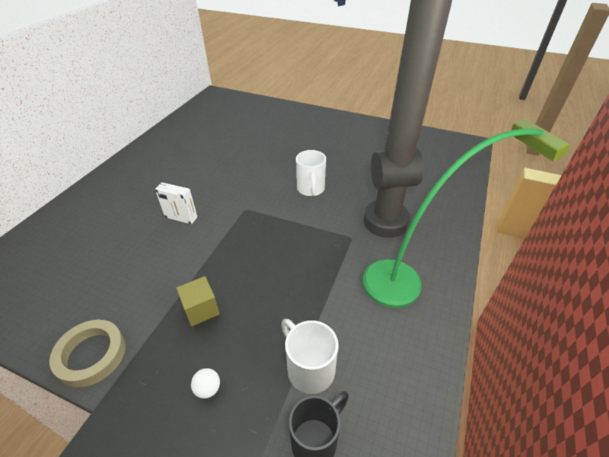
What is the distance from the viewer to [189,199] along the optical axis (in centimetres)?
84.1

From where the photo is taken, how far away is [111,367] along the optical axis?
2.024 ft

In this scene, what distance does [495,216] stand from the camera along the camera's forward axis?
217.6 centimetres

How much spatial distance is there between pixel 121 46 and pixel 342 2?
0.598m

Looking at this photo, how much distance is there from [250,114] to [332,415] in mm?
984

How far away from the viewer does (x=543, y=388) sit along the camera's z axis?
84.1 cm

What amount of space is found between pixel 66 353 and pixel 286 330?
1.219ft

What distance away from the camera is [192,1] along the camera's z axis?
1.208 metres

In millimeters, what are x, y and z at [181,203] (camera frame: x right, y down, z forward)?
(-270, -54, 833)

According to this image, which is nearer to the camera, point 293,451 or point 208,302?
point 293,451

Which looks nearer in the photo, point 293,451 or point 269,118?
point 293,451

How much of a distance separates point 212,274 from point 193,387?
0.245 meters

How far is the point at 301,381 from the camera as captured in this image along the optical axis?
1.873ft

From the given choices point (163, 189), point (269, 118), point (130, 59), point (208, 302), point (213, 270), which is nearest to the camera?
point (208, 302)

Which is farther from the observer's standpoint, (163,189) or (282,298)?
(163,189)

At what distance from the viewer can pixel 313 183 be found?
2.872 ft

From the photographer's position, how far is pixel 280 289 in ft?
2.423

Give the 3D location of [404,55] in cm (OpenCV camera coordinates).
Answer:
(15.7, -27.2, 59.6)

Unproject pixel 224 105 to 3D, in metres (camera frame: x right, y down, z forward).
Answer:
(-0.273, -0.418, 1.289)

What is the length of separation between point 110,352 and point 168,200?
0.344 meters

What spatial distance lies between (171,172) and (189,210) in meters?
0.221

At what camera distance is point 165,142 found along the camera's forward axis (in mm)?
1125

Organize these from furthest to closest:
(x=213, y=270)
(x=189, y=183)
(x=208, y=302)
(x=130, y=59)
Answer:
(x=130, y=59), (x=189, y=183), (x=213, y=270), (x=208, y=302)
